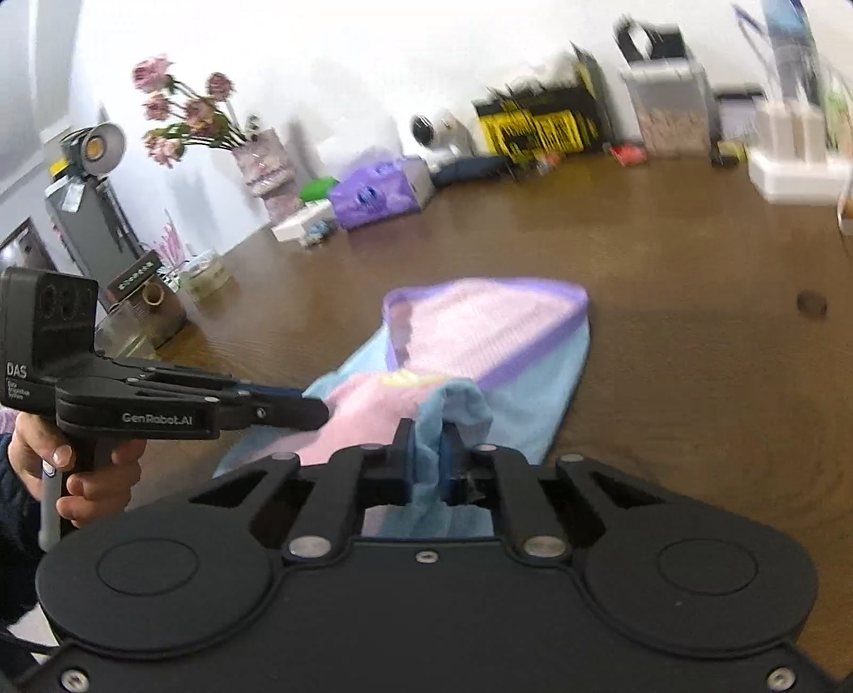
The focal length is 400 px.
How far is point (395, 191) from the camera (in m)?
0.529
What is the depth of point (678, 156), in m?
0.391
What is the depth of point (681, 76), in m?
0.323
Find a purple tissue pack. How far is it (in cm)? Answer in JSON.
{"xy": [377, 191], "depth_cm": 53.3}
